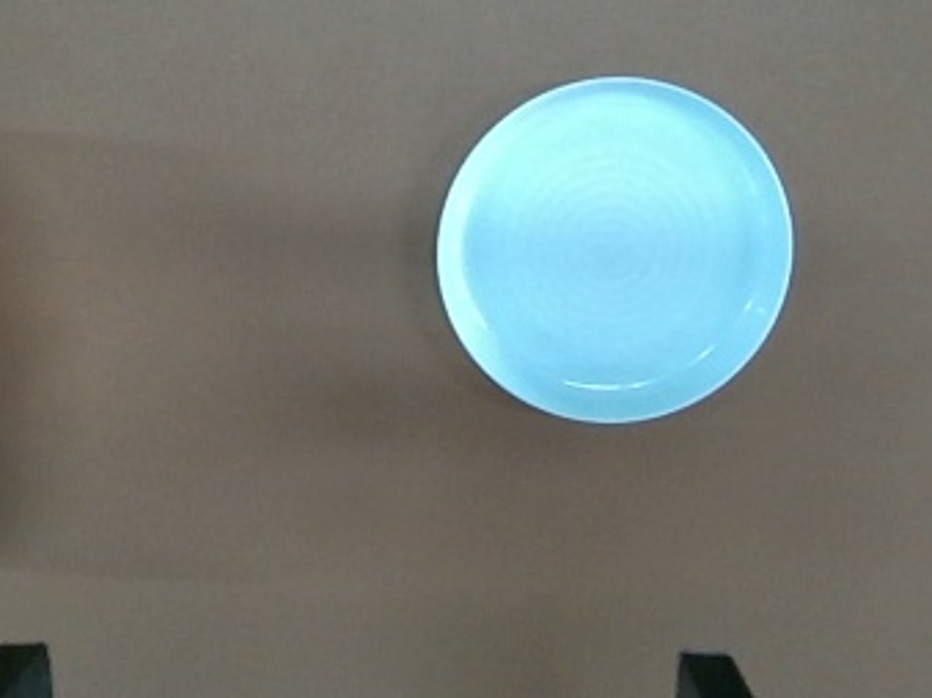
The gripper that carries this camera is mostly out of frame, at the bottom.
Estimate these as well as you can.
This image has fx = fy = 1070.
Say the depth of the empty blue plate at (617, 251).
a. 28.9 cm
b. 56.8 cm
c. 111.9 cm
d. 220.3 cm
b
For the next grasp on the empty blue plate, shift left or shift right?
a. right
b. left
a
